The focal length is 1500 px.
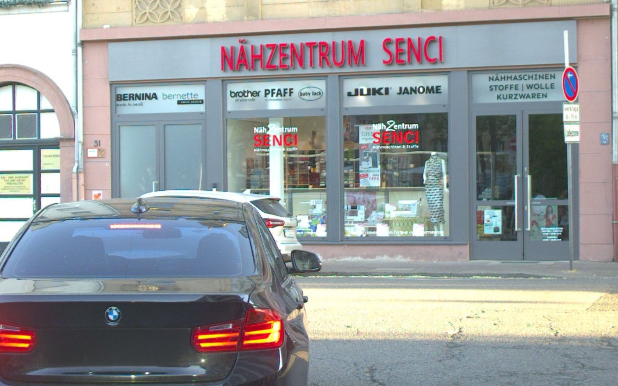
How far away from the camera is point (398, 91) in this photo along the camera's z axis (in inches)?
1123

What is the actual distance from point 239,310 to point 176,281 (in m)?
0.39

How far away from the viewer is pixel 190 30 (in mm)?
29476

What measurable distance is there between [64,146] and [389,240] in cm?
723

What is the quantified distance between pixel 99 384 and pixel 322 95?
22324mm

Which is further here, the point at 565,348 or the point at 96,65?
the point at 96,65

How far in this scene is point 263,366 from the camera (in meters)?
6.79

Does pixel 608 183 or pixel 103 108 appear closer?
pixel 608 183

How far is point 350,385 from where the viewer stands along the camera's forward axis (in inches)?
423

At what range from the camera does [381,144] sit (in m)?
29.2

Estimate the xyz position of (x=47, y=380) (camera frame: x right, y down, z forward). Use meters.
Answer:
(-1.18, 0.84, 6.72)

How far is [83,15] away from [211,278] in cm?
2413

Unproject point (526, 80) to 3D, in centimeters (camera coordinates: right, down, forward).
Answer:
(400, -205, 2765)

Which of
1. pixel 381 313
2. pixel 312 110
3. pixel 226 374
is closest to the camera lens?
pixel 226 374

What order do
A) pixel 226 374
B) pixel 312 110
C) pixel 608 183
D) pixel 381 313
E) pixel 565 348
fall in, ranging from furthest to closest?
pixel 312 110 → pixel 608 183 → pixel 381 313 → pixel 565 348 → pixel 226 374

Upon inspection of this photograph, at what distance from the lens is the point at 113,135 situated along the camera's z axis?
3013 cm

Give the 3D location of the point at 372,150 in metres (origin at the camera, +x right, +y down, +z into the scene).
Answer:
(1.24, -0.83, 29.13)

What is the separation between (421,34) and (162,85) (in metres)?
5.41

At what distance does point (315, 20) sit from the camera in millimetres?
28600

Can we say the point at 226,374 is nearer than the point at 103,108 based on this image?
Yes

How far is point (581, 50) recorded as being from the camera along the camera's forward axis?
2517 cm

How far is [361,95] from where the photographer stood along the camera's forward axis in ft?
94.0

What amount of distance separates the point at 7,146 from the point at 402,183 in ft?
27.2
